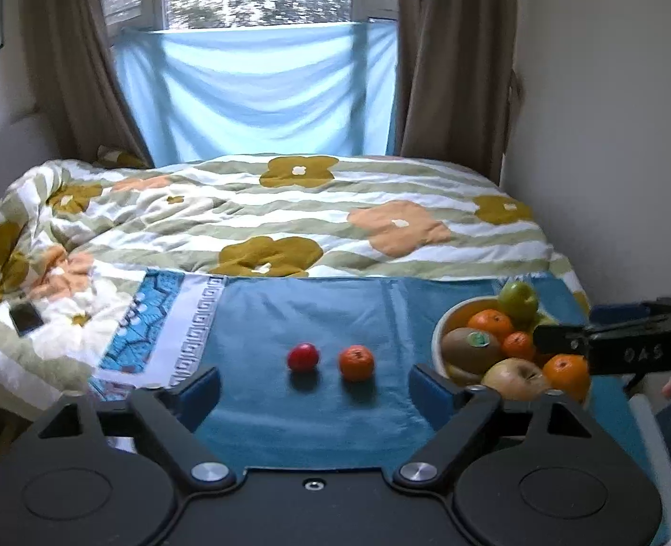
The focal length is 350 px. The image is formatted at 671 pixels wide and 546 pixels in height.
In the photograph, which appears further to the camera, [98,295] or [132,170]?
[132,170]

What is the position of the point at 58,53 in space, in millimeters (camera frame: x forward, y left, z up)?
(1006, 1247, 1042)

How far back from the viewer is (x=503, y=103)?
4.167 ft

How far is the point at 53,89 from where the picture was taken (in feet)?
3.63

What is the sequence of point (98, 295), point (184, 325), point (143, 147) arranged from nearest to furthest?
point (184, 325)
point (98, 295)
point (143, 147)

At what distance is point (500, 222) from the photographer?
1.00 m

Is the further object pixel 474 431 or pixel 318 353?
pixel 318 353

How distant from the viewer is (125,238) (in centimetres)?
91.8

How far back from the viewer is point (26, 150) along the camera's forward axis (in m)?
1.01

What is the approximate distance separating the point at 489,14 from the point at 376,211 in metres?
1.05

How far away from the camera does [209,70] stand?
4.407ft

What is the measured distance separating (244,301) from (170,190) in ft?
2.77

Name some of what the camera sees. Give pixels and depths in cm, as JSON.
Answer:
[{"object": "orange", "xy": [356, 363], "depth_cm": 34.6}, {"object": "phone", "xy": [25, 319], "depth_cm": 62.3}, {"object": "blue cloth", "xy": [273, 322], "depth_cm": 42.4}, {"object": "red fruit", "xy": [303, 357], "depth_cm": 35.6}, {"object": "flowered duvet", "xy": [321, 217], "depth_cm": 98.6}]

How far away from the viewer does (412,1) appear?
1.10m

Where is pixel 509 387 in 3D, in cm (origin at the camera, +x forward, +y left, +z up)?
(27.7, -15.6, -9.9)

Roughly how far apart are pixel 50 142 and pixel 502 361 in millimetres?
1873

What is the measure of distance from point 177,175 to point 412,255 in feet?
2.90

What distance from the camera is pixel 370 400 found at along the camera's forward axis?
1.114 feet
